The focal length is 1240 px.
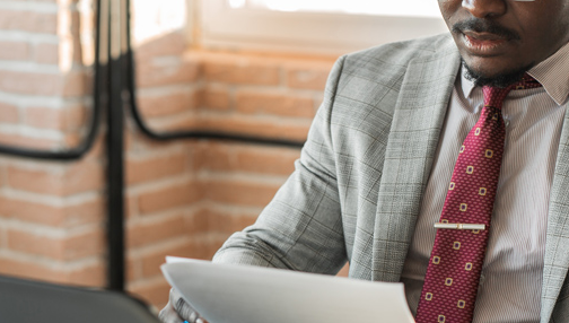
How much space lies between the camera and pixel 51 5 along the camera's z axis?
3070mm

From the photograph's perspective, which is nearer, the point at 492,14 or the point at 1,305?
the point at 1,305

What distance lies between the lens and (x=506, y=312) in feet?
5.59

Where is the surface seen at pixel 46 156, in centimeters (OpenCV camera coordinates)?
(-59, -1, 310)

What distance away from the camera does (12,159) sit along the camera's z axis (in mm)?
3192

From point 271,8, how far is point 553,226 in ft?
5.82

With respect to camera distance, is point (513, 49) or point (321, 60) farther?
point (321, 60)

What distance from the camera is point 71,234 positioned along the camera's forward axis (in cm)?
314

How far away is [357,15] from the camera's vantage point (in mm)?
3108

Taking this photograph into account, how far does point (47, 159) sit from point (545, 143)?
1.67m

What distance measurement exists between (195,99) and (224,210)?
1.03 feet

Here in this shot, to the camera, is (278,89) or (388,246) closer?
(388,246)

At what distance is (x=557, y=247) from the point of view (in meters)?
1.62

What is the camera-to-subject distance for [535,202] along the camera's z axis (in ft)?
5.60

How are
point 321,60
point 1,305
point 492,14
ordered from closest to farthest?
point 1,305, point 492,14, point 321,60

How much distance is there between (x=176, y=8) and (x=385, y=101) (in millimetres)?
1562

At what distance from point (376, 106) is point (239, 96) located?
1.46 m

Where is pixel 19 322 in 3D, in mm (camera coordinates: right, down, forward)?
(-228, 139, 1071)

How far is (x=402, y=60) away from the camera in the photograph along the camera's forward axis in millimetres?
1917

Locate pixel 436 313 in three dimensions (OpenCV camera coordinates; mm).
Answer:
(210, 210, 1708)

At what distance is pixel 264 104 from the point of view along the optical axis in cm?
324

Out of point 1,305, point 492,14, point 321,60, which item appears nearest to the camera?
point 1,305

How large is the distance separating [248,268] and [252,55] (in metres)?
2.16
